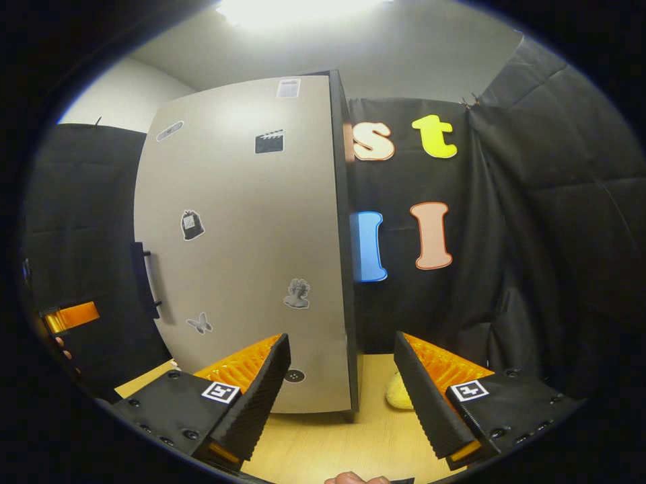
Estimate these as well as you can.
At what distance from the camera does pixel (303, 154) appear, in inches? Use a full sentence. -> Pixel (303, 154) lies at roughly 11.2 inches from the camera.
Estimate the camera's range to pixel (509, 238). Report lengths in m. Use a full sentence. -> The camera sees pixel (509, 238) at a depth of 0.641 meters.
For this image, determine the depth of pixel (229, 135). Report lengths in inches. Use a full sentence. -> The camera is separated from pixel (229, 135) by 11.0 inches.
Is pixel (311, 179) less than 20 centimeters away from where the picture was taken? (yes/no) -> no
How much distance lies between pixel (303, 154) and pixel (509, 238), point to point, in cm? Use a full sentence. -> The actual distance between pixel (303, 154) and pixel (509, 238) is close to 88.2 centimeters.
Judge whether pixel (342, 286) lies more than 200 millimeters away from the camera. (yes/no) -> yes
